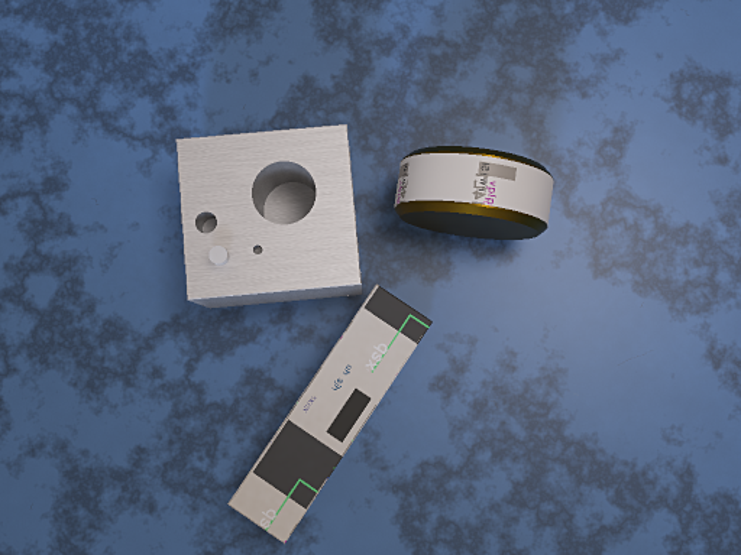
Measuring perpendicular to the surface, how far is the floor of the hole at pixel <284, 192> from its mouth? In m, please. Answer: 0.055
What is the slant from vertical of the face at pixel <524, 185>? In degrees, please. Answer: 58
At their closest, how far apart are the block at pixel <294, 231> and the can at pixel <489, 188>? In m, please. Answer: 0.022
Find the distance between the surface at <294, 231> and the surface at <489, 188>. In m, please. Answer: 0.104
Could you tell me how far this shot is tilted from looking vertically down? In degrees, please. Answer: 6
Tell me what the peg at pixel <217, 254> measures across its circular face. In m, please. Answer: 0.010
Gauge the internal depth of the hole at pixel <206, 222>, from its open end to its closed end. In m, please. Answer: 0.022
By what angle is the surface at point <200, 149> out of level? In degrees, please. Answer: 0
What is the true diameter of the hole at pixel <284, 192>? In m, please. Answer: 0.034
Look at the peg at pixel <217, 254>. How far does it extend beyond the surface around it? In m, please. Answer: 0.008
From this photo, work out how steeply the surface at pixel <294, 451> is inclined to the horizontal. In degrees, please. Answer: 0
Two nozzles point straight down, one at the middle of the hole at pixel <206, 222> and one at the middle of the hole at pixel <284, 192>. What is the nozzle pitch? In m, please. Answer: 0.044
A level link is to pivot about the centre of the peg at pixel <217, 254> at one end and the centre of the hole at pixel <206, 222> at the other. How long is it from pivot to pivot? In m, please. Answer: 0.020
